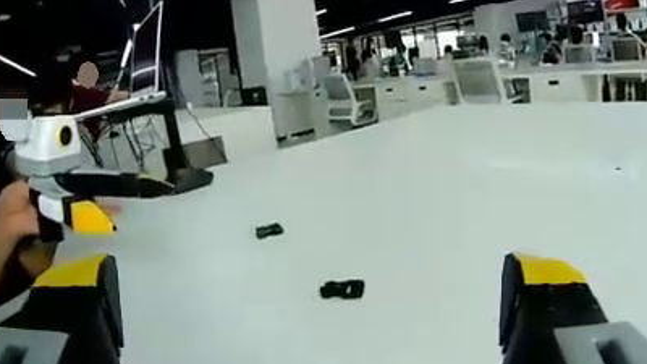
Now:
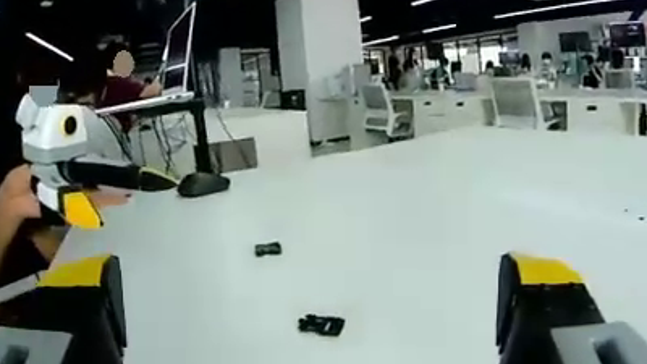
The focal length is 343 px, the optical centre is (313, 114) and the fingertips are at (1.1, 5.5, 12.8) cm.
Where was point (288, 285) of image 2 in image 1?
[294, 261]
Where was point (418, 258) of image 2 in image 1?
[416, 224]
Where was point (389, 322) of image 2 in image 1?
[392, 292]
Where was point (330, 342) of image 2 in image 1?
[354, 304]
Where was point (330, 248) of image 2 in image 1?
[330, 224]
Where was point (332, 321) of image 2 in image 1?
[352, 285]
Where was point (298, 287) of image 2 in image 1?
[305, 261]
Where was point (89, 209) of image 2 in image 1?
[100, 216]
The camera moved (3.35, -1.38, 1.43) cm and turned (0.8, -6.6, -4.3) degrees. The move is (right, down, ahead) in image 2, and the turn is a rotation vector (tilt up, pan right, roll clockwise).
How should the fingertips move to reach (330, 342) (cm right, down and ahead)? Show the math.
Match in image 1: (354, 304)
Lens distortion: noticeable, but triangulation still works here
Corrected for the turn = (354, 304) rotated by (-0.8, 6.6, 4.3) degrees = (380, 318)
Disparity in x = 380 - 330 = 50 px
Pixels from centre = 380 - 313 = 67 px
Depth = (focal length · move right - pixels from centre · move ahead) / disparity = (343 · 3.35 - 67 · 1.43) / 50 = (1149.05 - 95.81) / 50 = 1053.24 / 50 = 21.1 cm
Right of the camera ≈ 1.3 cm
Down from the camera ≈ 16.8 cm
From the fingertips = (right, down, depth) - fingertips = (1.3, 16.8, 21.1) - (1.1, 5.5, 12.8) = (0.2, 11.3, 8.3) cm
Between the fingers? no
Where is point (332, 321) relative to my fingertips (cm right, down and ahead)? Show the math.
Match in image 1: (352, 285)
Lens distortion: noticeable, but triangulation still works here
Corrected for the turn = (352, 285) rotated by (-0.8, 6.6, 4.3) degrees = (380, 298)
Disparity in x = 380 - 332 = 48 px
Pixels from centre = 380 - 313 = 67 px
Depth = (focal length · move right - pixels from centre · move ahead) / disparity = (343 · 3.35 - 67 · 1.43) / 48 = (1149.05 - 95.81) / 48 = 1053.24 / 48 = 21.9 cm
Right of the camera ≈ 1.4 cm
Down from the camera ≈ 15.3 cm
From the fingertips = (right, down, depth) - fingertips = (1.4, 15.3, 21.9) - (1.1, 5.5, 12.8) = (0.3, 9.8, 9.1) cm
Between the fingers? no
